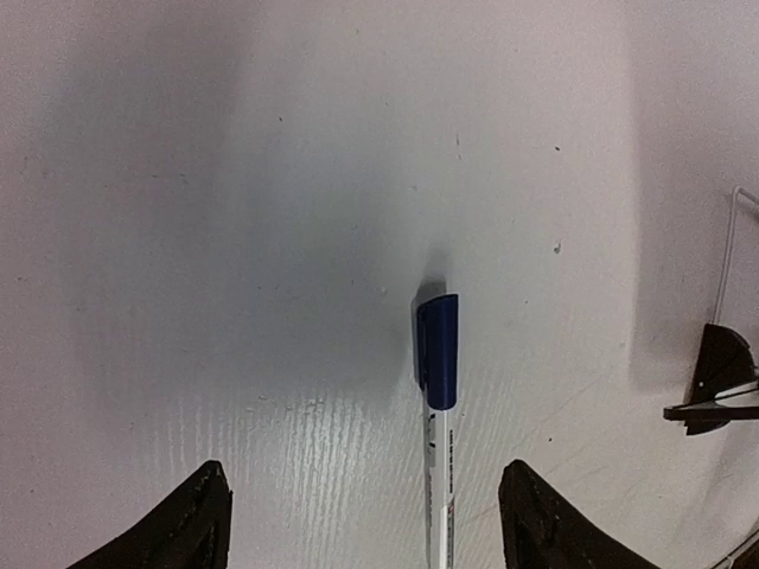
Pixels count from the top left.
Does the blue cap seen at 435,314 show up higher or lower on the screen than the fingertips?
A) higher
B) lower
A
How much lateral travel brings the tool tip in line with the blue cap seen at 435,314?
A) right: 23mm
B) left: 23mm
A
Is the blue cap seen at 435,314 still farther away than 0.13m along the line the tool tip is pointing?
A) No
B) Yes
A
